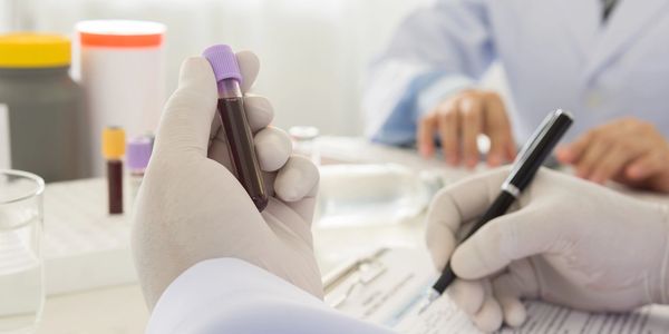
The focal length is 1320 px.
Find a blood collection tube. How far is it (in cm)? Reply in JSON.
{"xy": [235, 123], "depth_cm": 82.8}
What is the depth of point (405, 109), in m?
1.557
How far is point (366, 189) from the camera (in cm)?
119.4
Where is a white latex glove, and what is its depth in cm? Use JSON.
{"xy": [216, 198], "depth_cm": 77.2}
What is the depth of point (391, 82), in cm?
162.2
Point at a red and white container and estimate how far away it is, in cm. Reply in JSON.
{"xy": [120, 77], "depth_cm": 124.3}
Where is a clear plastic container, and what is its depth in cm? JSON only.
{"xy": [372, 194], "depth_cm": 119.4}
